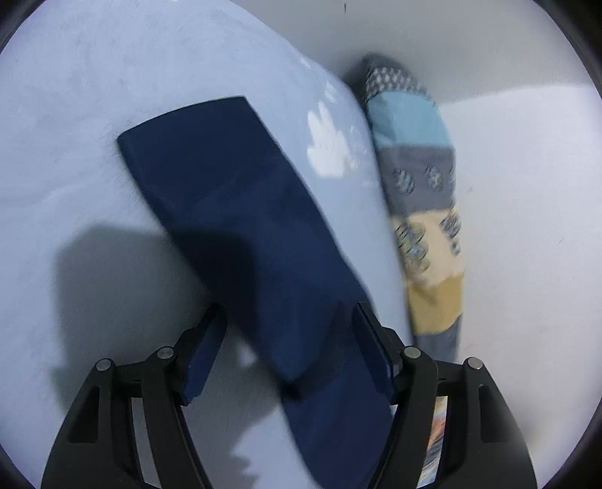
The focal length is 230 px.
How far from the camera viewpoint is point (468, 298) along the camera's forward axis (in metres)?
0.76

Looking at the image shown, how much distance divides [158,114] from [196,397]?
146 mm

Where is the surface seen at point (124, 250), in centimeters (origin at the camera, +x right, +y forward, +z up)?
(-6.9, 7.9, -0.2)

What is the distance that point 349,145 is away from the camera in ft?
0.99

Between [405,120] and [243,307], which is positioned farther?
[405,120]

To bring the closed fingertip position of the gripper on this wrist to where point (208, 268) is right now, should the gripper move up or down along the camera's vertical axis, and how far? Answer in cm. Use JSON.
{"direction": "up", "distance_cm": 2.4}

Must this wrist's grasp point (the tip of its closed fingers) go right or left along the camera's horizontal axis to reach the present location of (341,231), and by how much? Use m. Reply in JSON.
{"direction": "right", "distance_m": 0.053}

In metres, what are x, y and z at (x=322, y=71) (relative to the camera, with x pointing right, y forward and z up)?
(0.054, 0.298, 0.287)

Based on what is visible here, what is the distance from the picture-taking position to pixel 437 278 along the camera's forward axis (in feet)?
1.31

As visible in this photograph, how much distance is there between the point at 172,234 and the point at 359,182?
10.65 inches

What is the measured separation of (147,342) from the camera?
0.08 metres

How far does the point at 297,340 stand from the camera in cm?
13.6

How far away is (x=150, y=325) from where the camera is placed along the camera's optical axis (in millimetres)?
82

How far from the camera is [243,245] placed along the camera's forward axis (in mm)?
120

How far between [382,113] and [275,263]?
410 mm

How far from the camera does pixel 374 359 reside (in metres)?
0.08

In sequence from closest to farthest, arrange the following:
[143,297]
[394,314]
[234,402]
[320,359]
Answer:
[143,297] → [234,402] → [320,359] → [394,314]

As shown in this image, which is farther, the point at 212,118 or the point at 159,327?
the point at 212,118

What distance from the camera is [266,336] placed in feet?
0.41

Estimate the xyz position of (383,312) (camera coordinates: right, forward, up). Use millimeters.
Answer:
(136, 305, -96)

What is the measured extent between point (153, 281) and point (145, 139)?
0.07m

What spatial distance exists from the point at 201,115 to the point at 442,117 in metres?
0.96

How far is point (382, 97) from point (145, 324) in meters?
0.49

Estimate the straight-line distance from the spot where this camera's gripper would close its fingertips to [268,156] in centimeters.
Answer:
9.8

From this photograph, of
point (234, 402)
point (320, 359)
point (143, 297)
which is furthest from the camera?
point (320, 359)

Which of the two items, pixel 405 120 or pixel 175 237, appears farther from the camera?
pixel 405 120

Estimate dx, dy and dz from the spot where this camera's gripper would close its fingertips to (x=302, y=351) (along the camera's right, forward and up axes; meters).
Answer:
(0.009, 0.007, -0.033)
